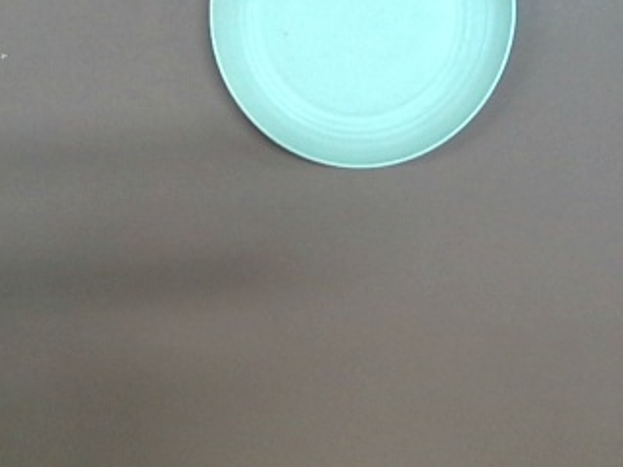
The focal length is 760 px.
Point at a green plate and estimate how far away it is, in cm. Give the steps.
Pixel: (365, 10)
Opposite edges: (211, 9), (514, 9)
Size in the image = 514 - 211 = 303 px
Physical size ≈ 22.2 cm
Distance = focal length × physical size / size in the image = 760 × 22.2 / 303 = 55.7 cm
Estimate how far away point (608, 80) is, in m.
0.58
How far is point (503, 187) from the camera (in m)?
0.60
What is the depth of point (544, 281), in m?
0.62
